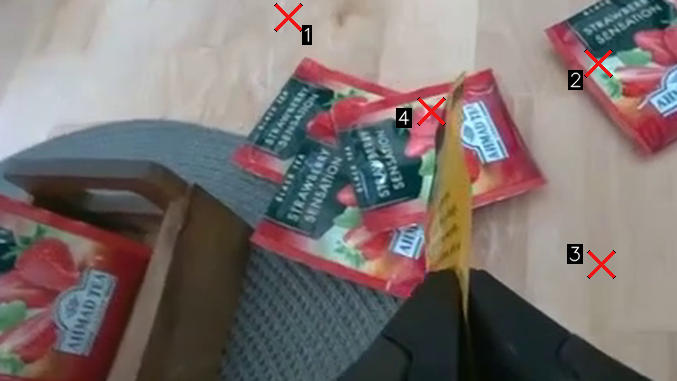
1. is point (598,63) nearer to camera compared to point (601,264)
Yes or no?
No
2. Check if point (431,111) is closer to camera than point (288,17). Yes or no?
Yes
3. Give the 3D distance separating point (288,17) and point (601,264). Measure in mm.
206 mm
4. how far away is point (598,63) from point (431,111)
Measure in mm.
76 mm
